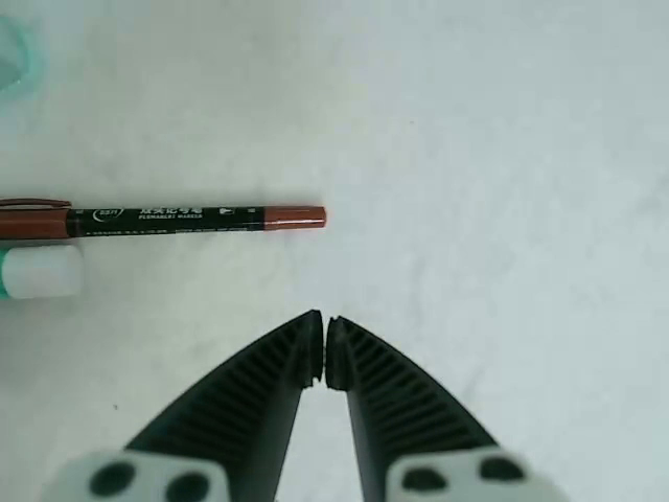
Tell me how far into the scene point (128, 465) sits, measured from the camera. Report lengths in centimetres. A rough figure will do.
7 centimetres
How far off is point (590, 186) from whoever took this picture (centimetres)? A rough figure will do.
23 centimetres
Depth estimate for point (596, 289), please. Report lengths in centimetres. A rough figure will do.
24 centimetres
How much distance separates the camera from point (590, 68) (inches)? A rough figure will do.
8 inches
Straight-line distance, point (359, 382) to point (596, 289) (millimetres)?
179 millimetres
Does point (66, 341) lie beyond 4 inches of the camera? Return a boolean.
True
